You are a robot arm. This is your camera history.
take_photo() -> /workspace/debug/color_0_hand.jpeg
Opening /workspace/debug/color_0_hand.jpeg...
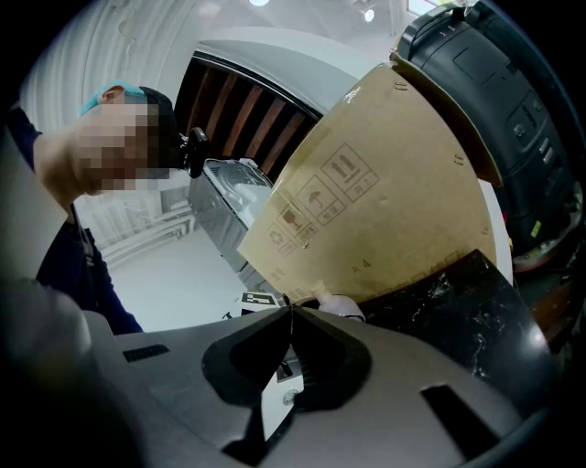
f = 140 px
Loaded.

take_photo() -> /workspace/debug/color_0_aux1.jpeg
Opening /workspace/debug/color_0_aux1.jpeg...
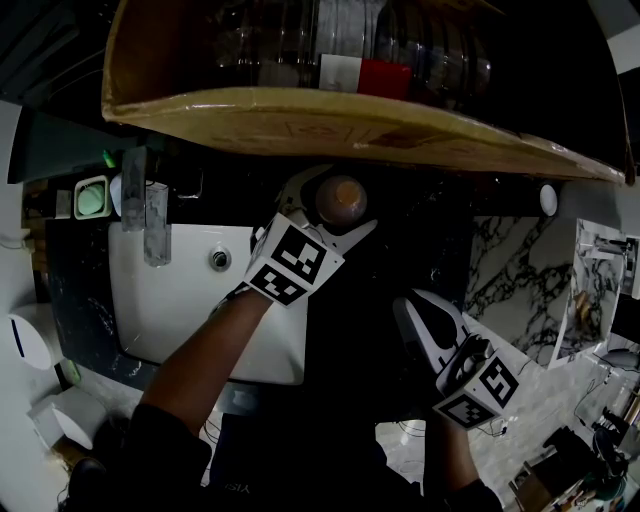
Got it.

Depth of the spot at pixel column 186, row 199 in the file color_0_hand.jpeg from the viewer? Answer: 1798 mm
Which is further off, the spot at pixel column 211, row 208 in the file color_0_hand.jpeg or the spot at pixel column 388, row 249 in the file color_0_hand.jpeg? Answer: the spot at pixel column 211, row 208 in the file color_0_hand.jpeg
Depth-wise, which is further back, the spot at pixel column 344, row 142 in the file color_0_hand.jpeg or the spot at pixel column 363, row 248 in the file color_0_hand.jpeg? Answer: the spot at pixel column 363, row 248 in the file color_0_hand.jpeg
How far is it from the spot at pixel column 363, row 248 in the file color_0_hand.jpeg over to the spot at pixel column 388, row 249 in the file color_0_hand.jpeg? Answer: 40 mm
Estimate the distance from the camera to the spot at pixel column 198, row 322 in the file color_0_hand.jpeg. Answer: 1673 mm
